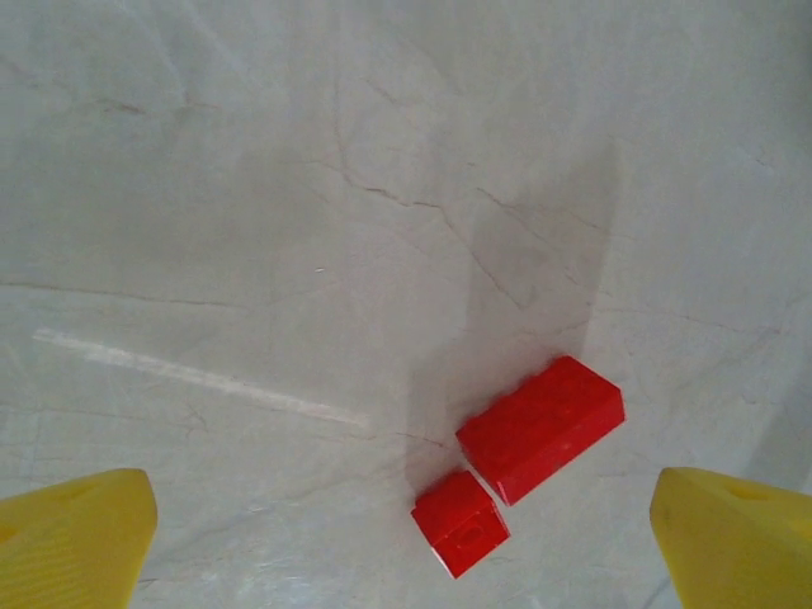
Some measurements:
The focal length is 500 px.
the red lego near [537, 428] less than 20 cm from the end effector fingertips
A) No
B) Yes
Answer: B
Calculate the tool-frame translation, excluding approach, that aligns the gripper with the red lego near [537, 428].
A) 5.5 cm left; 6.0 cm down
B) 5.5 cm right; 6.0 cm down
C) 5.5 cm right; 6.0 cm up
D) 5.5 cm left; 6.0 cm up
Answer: B
